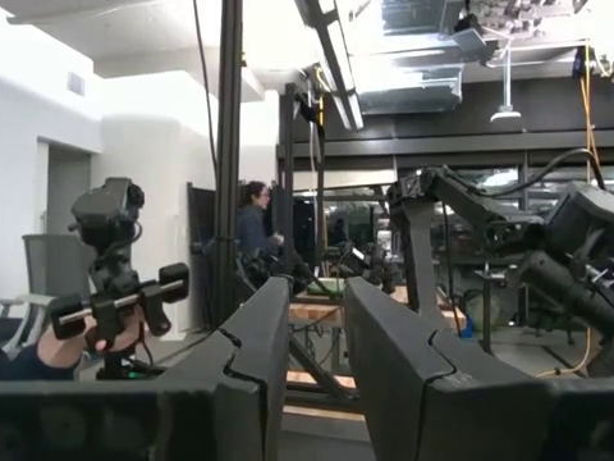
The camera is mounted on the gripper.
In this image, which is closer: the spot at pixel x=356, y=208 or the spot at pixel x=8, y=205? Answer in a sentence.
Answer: The nearer one is the spot at pixel x=8, y=205.
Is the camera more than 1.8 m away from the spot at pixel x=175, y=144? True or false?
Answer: true
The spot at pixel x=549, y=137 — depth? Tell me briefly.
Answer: 4.40 m.
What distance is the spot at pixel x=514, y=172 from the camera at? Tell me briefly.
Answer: Estimated at 4.48 m.
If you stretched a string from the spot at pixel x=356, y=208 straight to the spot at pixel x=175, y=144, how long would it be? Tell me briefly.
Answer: Around 1.94 m.
